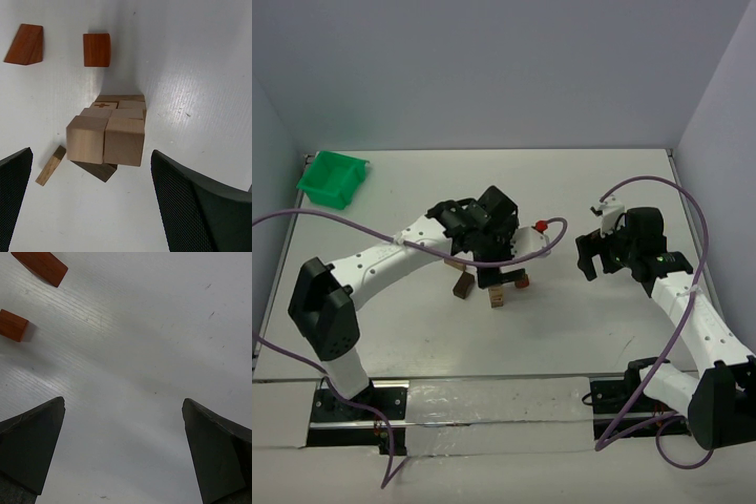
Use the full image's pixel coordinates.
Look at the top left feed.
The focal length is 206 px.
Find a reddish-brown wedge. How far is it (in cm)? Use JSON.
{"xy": [24, 44], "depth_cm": 23.9}
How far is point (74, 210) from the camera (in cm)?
35.8
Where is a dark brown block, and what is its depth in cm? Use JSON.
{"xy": [98, 170], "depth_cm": 28.3}
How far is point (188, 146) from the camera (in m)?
0.277
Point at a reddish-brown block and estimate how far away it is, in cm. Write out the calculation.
Pixel: (96, 50)
Endpoints: (97, 33), (97, 66)
Size in pixels = 66 - 33 = 33 px
Real size ≈ 3.6 cm
Depth = focal length · real size / size in pixels = 206 · 3.6 / 33 = 22.5 cm
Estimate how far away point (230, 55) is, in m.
0.227
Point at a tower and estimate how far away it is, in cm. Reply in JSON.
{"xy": [106, 137], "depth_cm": 16.0}
